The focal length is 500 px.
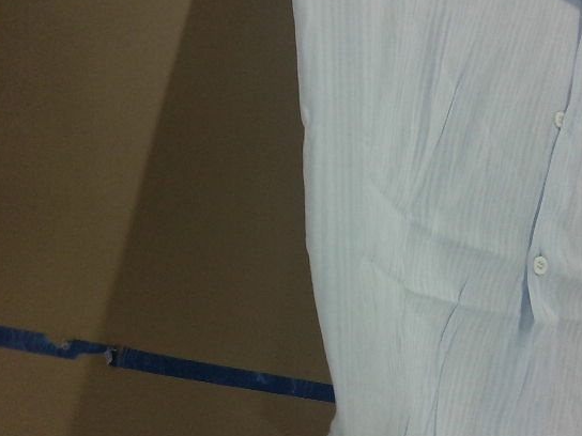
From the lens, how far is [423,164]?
316 millimetres

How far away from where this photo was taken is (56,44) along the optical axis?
10.25 inches

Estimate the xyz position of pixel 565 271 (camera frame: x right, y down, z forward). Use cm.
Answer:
(19.8, 3.9, 35.1)

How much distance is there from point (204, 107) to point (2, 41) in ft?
0.34

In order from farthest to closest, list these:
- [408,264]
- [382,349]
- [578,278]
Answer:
[578,278], [408,264], [382,349]

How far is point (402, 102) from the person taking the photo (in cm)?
31.1

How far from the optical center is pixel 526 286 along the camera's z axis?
33.7 cm

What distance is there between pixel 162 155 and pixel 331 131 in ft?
0.36

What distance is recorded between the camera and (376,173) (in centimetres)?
30.0

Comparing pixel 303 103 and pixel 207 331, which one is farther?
pixel 207 331

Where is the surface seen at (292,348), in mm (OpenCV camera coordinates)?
(1, 76, 289)

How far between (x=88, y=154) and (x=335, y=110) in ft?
0.44

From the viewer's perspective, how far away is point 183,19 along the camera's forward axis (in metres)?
0.28

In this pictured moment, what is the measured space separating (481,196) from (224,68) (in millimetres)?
186

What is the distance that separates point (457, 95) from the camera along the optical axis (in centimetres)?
33.0

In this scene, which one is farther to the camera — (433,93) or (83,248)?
(433,93)

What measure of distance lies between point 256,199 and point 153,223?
0.190 ft

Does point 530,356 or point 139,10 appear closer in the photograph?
point 139,10

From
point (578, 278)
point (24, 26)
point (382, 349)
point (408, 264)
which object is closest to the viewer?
point (382, 349)

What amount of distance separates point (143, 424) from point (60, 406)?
1.64 inches

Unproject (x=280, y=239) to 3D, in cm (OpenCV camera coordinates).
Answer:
(-0.6, 1.3, 29.0)

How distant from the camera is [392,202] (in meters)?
0.30

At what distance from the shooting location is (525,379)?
33.3cm
